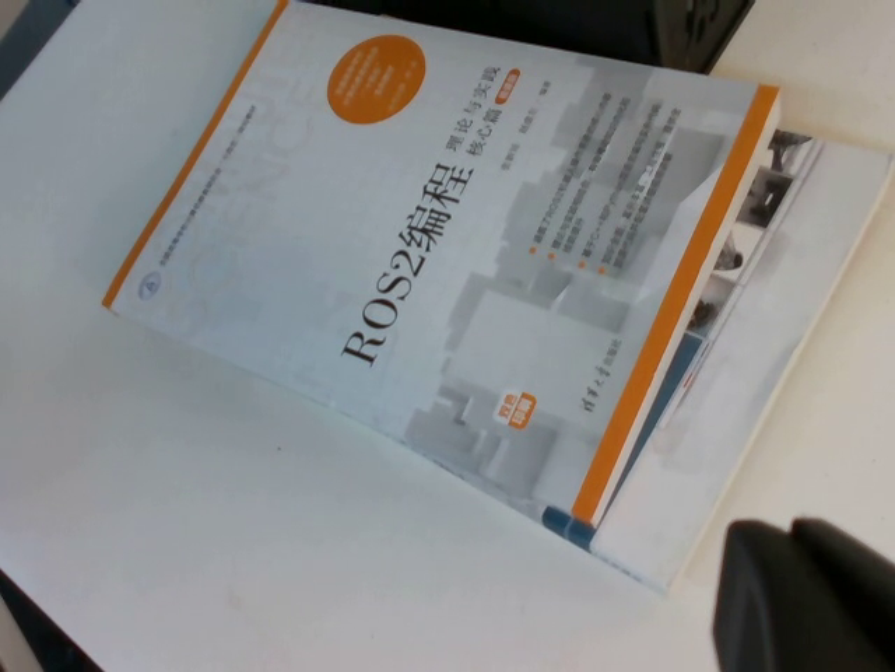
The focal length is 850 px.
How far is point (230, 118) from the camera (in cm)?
42.4
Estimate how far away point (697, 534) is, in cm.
30.5
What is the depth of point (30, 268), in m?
0.499
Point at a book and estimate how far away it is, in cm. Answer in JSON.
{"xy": [457, 237], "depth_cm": 36.2}
